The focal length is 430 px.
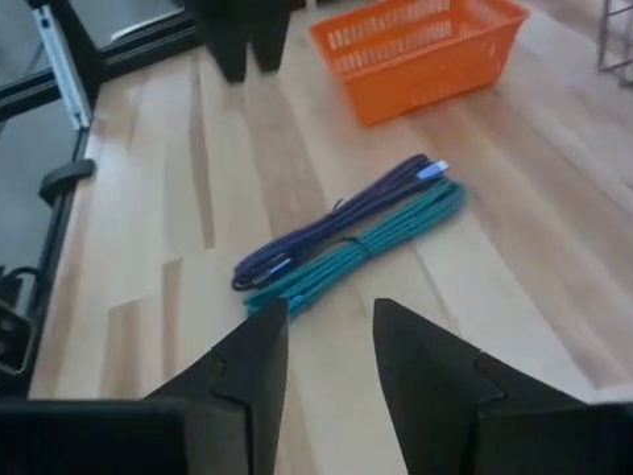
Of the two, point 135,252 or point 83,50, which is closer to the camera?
point 135,252

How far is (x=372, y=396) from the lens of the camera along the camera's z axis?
0.226 m

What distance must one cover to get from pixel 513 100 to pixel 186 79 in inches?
14.81

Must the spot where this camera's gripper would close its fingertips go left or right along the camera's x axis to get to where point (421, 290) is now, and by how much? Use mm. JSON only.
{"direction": "right", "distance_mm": 58}

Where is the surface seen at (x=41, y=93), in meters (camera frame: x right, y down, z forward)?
(-0.392, -0.206, 0.585)

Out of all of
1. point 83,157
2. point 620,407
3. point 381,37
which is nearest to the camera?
point 620,407

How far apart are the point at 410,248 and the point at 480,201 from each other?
0.060 meters

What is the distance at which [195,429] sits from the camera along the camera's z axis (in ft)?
0.119

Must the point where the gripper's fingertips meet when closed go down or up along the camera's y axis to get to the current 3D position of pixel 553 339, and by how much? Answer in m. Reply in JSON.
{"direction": "down", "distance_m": 0.033}

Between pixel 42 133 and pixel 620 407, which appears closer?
pixel 620 407

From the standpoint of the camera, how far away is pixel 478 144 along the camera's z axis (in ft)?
1.093

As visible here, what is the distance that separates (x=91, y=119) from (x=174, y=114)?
5.16 inches

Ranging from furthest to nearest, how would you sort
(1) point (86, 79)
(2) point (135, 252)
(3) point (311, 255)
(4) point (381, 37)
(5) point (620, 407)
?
1. (1) point (86, 79)
2. (4) point (381, 37)
3. (2) point (135, 252)
4. (3) point (311, 255)
5. (5) point (620, 407)

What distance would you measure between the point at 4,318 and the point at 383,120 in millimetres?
328

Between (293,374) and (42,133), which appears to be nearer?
(293,374)

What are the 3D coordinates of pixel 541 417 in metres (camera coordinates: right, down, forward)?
(0.024, 0.019, 0.047)

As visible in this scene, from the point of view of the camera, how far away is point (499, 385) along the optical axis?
0.210ft

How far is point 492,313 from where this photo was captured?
24.2 cm

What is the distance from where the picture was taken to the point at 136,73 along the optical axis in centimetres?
58.3

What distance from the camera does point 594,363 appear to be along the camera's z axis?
0.702 ft

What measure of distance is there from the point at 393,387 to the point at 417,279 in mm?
182

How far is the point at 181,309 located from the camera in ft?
0.961

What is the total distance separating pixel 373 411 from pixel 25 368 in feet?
0.774

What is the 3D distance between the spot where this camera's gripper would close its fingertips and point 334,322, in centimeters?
15.4

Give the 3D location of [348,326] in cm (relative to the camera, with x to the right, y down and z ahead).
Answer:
(1.9, 5.3, 25.6)

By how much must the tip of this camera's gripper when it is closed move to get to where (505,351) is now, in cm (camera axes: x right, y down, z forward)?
(9.4, 4.0, 11.7)

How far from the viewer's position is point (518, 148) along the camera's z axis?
0.320 meters
